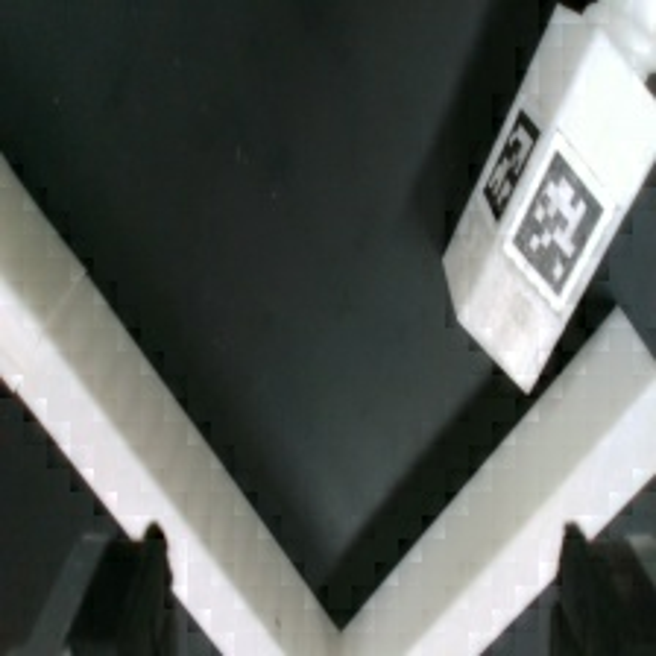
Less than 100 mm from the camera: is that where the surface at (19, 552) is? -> No.
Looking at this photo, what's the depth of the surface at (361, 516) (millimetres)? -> 212
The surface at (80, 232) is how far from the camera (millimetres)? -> 183
